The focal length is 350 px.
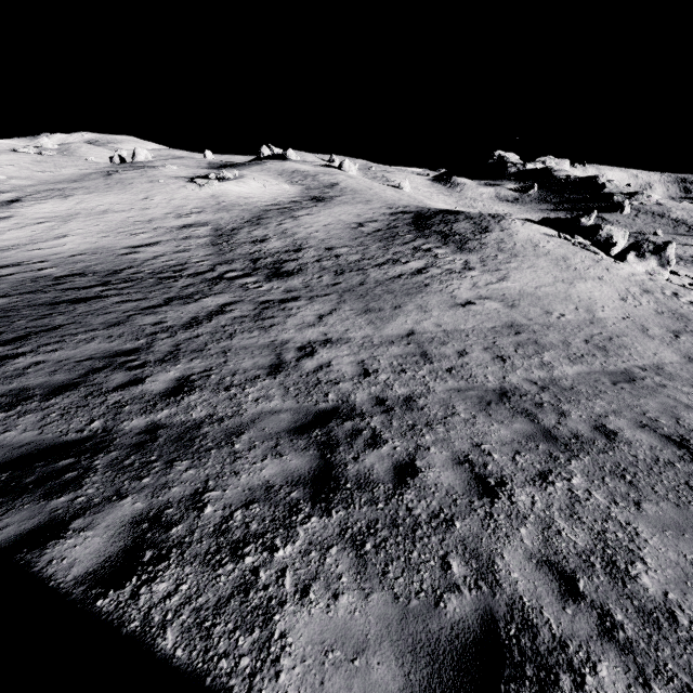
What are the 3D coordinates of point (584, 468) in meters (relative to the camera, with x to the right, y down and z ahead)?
(3.57, 1.83, 5.20)

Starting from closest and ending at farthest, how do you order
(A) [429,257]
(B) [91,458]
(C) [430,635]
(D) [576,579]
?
(C) [430,635] → (D) [576,579] → (B) [91,458] → (A) [429,257]

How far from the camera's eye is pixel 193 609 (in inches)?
112

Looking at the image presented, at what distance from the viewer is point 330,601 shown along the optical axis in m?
3.00

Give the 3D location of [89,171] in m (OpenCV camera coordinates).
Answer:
(-28.85, -19.62, 38.88)

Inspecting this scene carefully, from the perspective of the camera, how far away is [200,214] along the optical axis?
99.8 feet

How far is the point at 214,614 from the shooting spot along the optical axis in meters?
2.81

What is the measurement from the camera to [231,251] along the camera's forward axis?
21.6 meters

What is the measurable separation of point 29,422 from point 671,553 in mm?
9023

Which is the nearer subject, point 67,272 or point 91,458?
point 91,458

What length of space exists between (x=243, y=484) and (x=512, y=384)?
663 centimetres

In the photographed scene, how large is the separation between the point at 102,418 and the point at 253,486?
346 centimetres

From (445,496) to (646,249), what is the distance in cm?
2978

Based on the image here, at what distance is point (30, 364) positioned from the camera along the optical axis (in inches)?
309

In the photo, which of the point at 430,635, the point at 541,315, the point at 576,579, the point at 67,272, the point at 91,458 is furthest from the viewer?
the point at 67,272

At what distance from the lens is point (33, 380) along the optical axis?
710cm

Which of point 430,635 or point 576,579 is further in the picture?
point 576,579

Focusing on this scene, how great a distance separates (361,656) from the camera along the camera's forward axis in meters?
2.61

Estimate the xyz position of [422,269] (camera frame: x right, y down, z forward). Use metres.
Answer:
(4.23, -4.29, 19.19)

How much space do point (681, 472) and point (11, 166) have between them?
52261 millimetres

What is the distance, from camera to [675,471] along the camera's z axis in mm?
5215

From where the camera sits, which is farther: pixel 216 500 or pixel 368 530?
pixel 216 500

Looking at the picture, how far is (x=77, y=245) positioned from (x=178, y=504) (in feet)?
80.1
